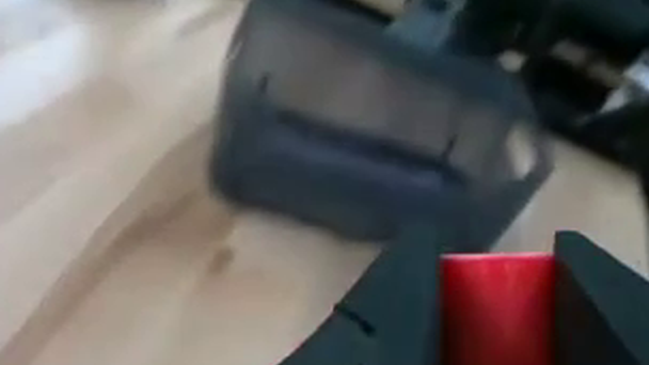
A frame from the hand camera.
**From the viewpoint of this shot, is the spot at [99, 199] under 700 millimetres away? True or false?**
true

**How far from the camera would you say the spot at [588, 293] is? Tell me briefly.**
78 millimetres or so.

**For this image, determine the depth of the spot at [466, 24]. Tell me briefly.**
595 millimetres, roughly.

**Based on this photo, what's the distance between the spot at [97, 30] and the spot at [246, 359]? Tell me briefly.**
It's about 288 millimetres.

**distance the spot at [214, 276] and the spot at [52, 195]
Tell me briefly.**
approx 89 millimetres

**Can you tell how far the spot at [52, 195] is from the camera? Tell me briefly.**
It's roughly 367 millimetres from the lens.

**Compared with the spot at [214, 276], is the spot at [97, 30] closer to the camera? True or false?**
false

